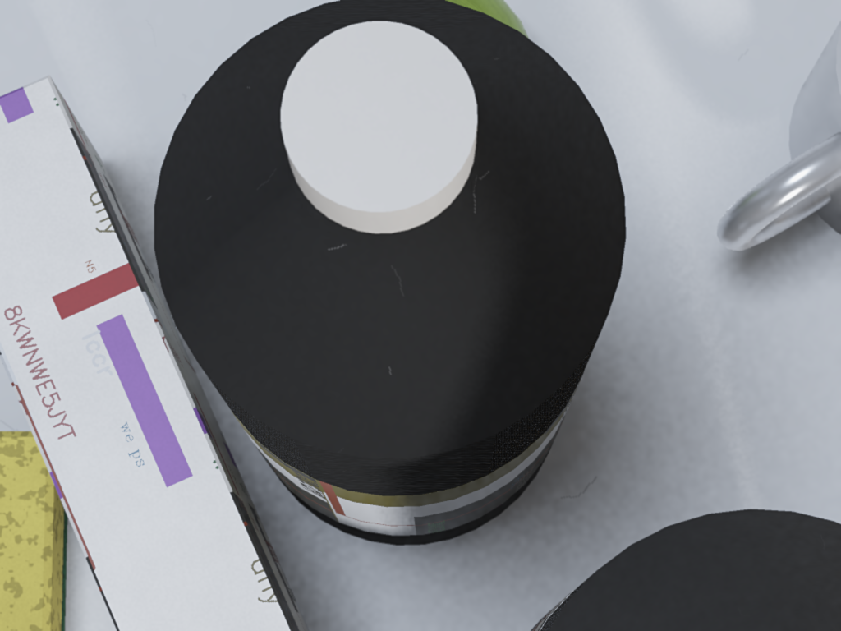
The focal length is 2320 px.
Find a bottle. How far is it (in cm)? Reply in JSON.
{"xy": [392, 257], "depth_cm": 37.8}
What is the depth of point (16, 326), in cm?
57.1
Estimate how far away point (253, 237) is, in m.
0.39
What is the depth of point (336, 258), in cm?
38.1
